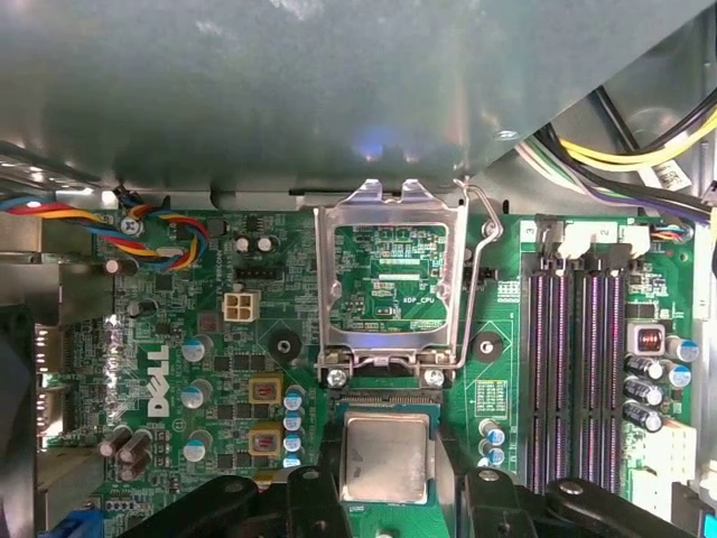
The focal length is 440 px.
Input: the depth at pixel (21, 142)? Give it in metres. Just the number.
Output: 0.106
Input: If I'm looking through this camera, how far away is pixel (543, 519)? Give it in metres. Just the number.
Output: 0.101
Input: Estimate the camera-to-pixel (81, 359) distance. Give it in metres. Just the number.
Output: 0.161
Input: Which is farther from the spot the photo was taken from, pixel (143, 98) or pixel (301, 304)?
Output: pixel (301, 304)
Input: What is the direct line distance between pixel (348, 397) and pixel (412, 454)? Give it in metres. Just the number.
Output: 0.030
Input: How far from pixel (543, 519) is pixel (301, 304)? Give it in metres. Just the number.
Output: 0.100
